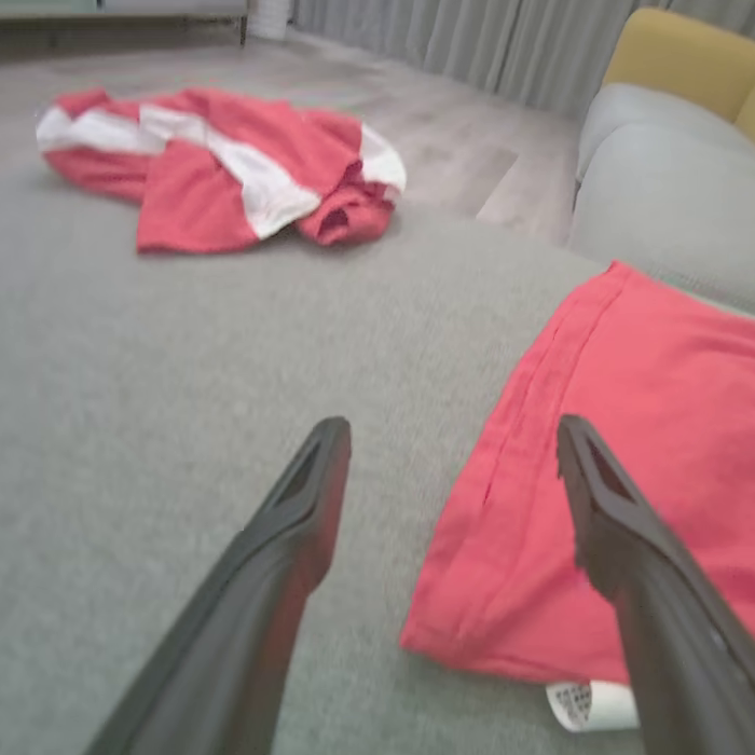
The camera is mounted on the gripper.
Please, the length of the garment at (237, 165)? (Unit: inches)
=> around 8.4 in
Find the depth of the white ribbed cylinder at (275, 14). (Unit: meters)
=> Approximately 2.754 m.
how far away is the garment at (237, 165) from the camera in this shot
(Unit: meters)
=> 0.296 m from the camera.
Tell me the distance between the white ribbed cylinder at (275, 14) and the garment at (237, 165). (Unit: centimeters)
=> Roughly 320.3 cm in a straight line.
